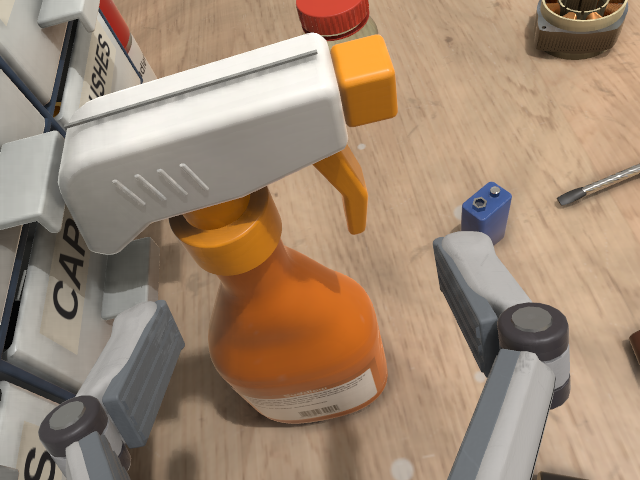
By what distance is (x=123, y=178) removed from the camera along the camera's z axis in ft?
0.431

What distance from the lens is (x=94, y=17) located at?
18.6 centimetres

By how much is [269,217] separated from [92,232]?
5.2cm

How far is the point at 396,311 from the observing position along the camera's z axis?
1.073ft

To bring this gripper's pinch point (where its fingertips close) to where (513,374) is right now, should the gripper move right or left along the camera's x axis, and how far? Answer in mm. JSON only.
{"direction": "right", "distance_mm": 36}

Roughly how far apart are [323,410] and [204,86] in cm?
20.1

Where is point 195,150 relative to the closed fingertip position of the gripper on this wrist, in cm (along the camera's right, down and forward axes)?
(-2.6, -4.0, -0.1)

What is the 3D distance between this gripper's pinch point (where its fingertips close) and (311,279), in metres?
0.078

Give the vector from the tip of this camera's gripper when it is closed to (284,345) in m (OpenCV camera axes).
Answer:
(-0.011, 0.026, 0.087)

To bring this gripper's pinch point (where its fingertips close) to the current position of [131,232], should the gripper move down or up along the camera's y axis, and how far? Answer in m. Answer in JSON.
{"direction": "up", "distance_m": 0.020}

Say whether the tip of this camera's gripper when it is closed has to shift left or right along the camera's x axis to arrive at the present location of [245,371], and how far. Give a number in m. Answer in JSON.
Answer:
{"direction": "left", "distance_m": 0.029}

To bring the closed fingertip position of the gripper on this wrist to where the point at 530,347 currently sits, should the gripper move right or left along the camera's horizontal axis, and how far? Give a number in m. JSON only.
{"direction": "right", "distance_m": 0.040}

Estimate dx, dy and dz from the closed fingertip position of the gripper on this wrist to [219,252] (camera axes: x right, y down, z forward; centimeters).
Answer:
(-2.6, -1.4, 2.9)

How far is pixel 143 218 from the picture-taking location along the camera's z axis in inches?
5.73

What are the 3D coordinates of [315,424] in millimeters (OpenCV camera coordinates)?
(-3, 107, 300)

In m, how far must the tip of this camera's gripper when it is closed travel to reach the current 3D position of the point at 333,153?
0.042

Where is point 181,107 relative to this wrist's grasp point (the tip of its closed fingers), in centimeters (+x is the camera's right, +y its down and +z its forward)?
(-2.9, -5.0, -0.3)

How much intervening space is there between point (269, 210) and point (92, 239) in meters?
0.052

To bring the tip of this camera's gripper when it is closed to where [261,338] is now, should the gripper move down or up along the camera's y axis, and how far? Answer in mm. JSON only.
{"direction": "down", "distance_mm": 22}

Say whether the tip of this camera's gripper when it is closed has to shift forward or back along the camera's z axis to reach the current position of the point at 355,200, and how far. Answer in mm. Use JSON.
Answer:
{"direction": "forward", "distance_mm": 32}
